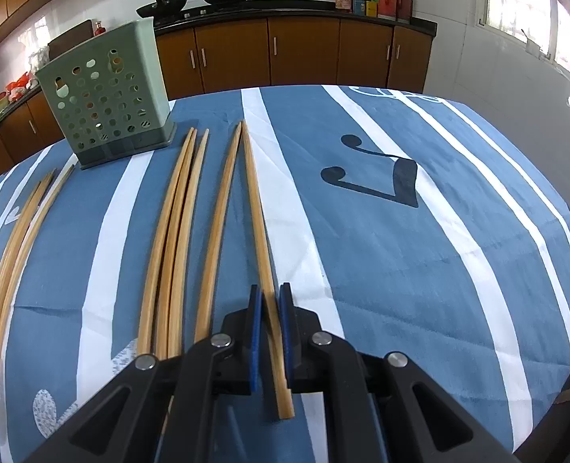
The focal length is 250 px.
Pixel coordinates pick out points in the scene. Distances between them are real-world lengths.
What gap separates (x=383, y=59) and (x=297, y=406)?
5.618 ft

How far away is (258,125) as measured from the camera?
0.814ft

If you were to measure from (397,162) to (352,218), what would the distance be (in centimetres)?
9.6

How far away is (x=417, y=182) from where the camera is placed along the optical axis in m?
0.193

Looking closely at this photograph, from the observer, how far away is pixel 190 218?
6.27 inches

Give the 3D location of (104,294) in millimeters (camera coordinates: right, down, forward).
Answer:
(-114, 41, 122)

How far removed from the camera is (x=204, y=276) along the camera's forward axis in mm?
130

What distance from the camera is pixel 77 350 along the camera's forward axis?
0.096 metres

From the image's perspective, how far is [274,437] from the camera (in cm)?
8.3

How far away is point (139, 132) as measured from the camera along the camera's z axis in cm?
20.7

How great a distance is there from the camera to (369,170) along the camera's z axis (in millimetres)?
200

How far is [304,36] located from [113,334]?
4.743 ft

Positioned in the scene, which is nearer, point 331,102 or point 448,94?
point 331,102

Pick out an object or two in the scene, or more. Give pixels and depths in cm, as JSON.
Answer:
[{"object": "table", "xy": [451, 232], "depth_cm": 15.8}, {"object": "holder", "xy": [107, 96], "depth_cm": 16.3}]

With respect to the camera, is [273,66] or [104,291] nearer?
[104,291]

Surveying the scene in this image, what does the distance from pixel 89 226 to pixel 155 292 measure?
102 millimetres

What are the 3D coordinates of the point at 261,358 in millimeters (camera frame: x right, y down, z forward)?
(-11, 60, 106)

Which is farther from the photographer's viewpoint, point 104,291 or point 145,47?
point 145,47
